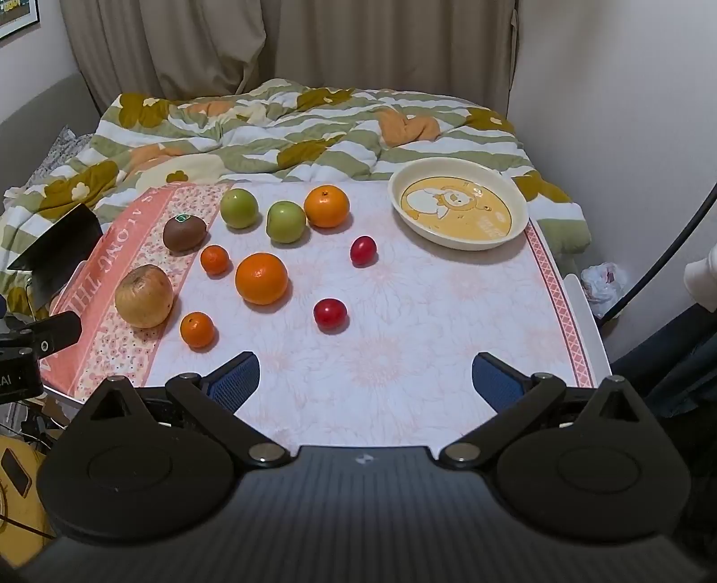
- depth of the surface at (239,327)
Answer in m. Round it.
= 0.34
- Say the depth of the surface at (459,370). Answer in m. Round it.
= 0.31
- Guess how far the surface at (421,129) is from the lens. Answer in m. Round it.
= 0.99
- Camera-to-surface at (553,298) range (m)? Round it.
= 0.35
